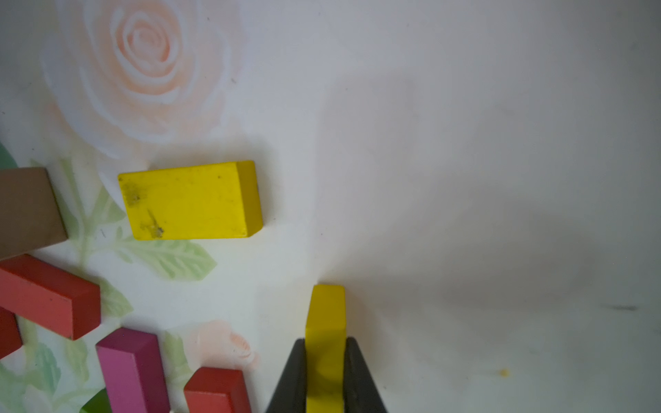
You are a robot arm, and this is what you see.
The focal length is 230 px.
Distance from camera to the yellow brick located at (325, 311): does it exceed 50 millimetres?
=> yep
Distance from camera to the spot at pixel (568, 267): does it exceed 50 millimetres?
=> yep
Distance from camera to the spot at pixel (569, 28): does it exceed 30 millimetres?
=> yep
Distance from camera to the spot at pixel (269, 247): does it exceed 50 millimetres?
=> yep
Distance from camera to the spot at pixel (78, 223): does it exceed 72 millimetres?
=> yep
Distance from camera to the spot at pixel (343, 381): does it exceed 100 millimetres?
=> nope
